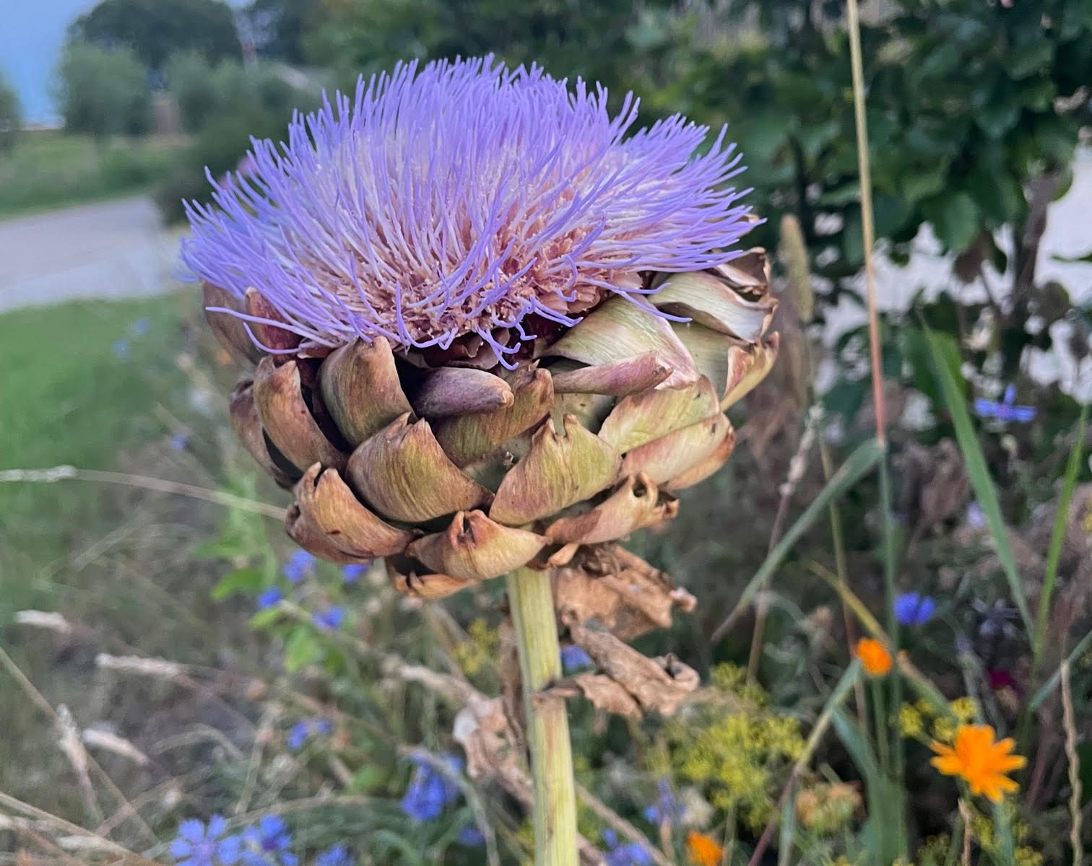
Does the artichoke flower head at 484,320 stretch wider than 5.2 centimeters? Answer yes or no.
Yes.
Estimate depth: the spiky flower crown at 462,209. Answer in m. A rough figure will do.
Approximately 0.24 meters.
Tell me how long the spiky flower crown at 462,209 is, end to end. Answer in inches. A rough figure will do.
Approximately 5 inches.
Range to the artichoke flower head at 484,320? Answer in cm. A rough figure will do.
Approximately 23 centimeters.
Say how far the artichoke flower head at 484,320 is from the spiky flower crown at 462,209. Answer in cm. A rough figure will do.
Approximately 3 centimeters.
